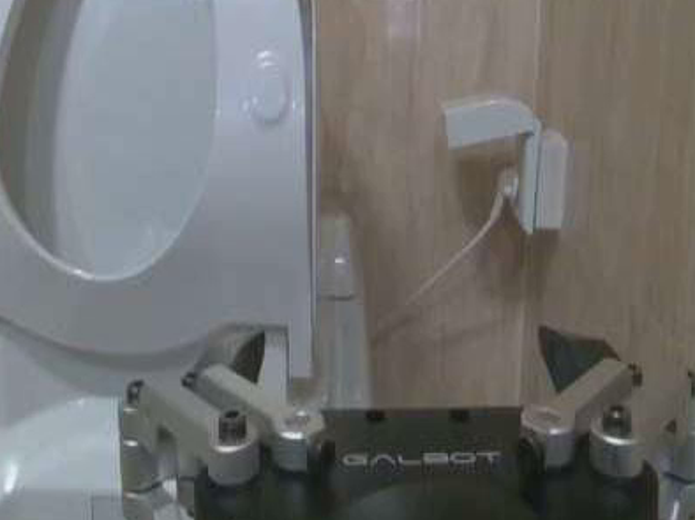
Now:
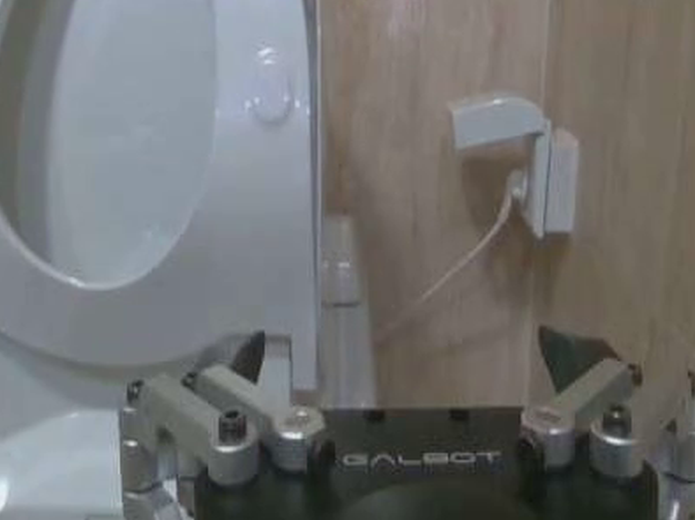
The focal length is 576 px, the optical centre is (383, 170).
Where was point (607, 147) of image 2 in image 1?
[593, 146]
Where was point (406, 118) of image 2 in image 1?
[401, 118]
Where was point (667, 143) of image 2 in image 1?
[647, 142]
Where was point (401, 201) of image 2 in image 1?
[396, 199]
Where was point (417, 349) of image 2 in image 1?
[412, 343]
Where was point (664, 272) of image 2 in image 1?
[644, 265]
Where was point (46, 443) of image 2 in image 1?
[54, 428]
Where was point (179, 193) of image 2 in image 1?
[180, 189]
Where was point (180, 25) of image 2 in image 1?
[182, 28]
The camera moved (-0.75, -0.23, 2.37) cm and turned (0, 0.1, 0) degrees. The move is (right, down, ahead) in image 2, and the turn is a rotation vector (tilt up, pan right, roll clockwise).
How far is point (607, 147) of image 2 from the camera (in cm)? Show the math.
In image 1: (593, 146)
Lens distortion: small
With the camera's turn undone = (593, 146) rotated by (0, -0.1, 0) degrees = (592, 146)
Disparity in x = 592 - 607 = -15 px
Pixels from centre = 592 - 383 = 209 px
Depth = (focal length * move right - pixels from centre * move ahead) / disparity = (576 * (-0.75) - 209 * 2.37) / (-15) = (-432 - 495.33) / (-15) = -927.33 / (-15) = 61.8 cm
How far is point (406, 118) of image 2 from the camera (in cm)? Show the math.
In image 1: (401, 118)
Lens distortion: small, but non-square pixels can throw off triangulation
Depth ~ 84.3 cm
